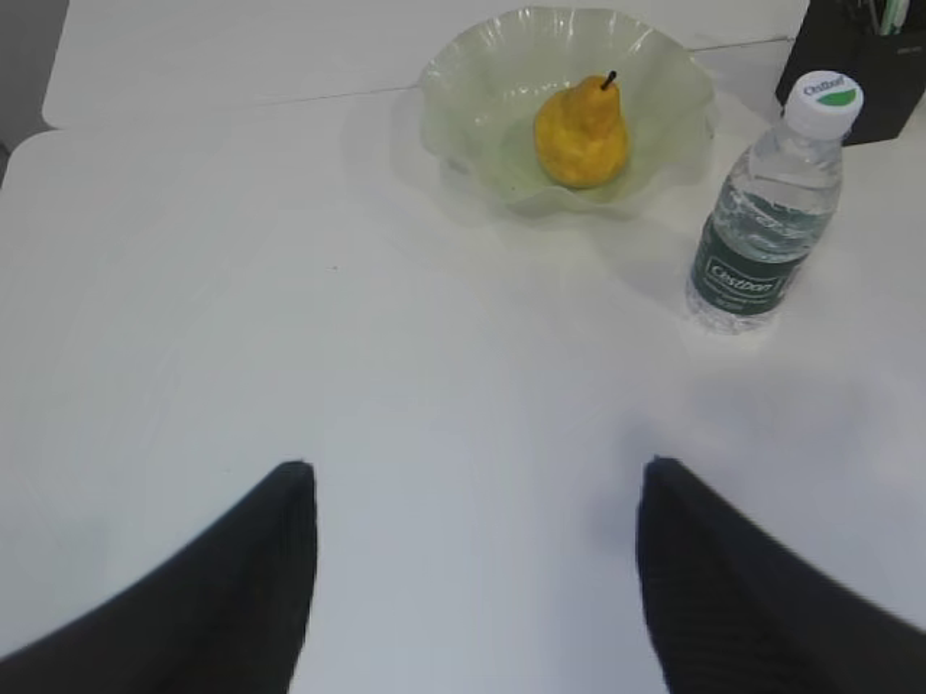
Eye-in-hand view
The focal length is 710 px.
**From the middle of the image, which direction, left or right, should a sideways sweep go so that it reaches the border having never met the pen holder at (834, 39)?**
left

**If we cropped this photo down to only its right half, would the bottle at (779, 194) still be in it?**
yes

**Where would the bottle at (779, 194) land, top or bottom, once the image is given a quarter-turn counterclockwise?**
top

